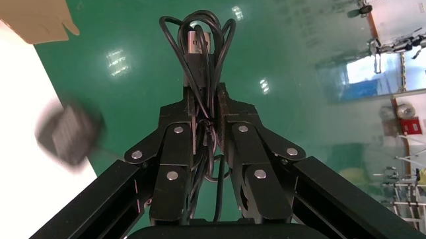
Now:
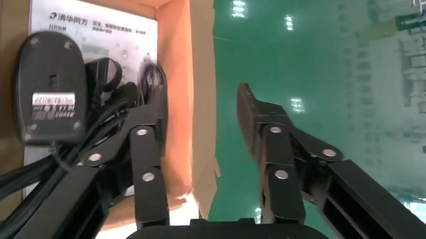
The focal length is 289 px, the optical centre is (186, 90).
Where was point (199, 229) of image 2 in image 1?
on the gripper
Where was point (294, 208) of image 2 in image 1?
on the gripper
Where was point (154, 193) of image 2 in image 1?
on the gripper
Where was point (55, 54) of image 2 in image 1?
out of view
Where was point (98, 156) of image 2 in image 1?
on the gripper
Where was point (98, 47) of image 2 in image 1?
out of view
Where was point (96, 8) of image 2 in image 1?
out of view
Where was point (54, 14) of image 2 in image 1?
out of view
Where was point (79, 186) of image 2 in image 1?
on the gripper
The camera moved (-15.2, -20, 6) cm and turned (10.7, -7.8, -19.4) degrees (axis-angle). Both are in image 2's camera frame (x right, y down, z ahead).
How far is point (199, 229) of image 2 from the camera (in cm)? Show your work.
Same point in image 1: it moves with the camera, so can't triangulate
Estimated depth ≈ 7.4 cm
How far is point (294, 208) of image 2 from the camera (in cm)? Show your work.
Same point in image 1: it moves with the camera, so can't triangulate
Estimated depth ≈ 8.6 cm
